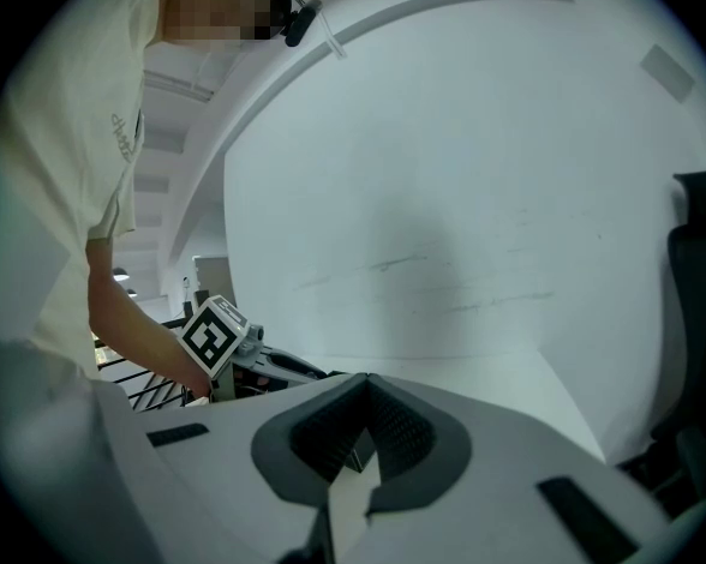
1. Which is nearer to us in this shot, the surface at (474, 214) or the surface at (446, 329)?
The surface at (474, 214)
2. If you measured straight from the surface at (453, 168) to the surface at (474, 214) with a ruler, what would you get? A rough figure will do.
13 centimeters
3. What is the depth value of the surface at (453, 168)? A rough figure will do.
38 centimeters
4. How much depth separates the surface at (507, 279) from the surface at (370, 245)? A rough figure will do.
18 centimeters
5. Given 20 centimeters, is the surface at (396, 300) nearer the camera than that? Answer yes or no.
No
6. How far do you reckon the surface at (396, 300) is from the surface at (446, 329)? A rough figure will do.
15 centimeters
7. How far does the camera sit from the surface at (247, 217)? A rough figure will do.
87 centimeters
